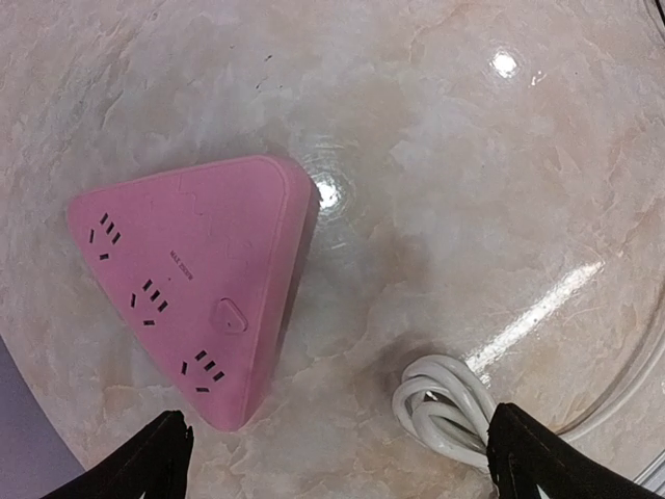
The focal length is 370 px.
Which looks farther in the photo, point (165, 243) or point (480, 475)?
point (480, 475)

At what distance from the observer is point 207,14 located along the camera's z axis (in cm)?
18.7

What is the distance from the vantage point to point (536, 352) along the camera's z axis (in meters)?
0.183

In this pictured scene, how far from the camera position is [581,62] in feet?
0.571

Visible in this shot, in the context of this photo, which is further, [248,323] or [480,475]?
[480,475]

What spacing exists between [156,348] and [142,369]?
5.0 cm

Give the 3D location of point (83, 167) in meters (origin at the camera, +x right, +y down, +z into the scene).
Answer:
(-0.161, -0.053, 0.195)

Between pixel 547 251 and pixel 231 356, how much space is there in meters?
0.172

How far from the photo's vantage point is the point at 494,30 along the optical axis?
0.177m

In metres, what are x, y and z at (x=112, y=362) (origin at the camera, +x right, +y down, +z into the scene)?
(-0.141, 0.072, 0.198)

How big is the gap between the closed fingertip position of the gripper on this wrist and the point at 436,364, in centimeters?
8.5

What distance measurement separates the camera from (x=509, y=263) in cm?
18.2

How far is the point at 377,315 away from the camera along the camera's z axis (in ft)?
0.615

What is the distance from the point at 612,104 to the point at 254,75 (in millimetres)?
223

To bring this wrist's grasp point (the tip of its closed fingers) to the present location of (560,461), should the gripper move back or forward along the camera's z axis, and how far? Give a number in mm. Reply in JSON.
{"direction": "back", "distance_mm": 35}

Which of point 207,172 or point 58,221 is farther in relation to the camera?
point 58,221

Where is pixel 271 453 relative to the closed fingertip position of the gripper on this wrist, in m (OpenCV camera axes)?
(-0.038, 0.071, 0.100)

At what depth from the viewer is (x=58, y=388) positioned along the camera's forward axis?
0.203 metres

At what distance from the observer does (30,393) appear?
0.206 metres

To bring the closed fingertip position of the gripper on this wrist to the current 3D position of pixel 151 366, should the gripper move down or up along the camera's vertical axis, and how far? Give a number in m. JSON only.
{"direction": "down", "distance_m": 0.020}

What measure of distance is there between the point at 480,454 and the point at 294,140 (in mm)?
190

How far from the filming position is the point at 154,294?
6.24 inches

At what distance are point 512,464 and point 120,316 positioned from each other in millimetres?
215

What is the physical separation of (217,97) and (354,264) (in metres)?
0.121

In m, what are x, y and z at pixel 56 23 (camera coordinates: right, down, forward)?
(-0.221, -0.181, 0.193)
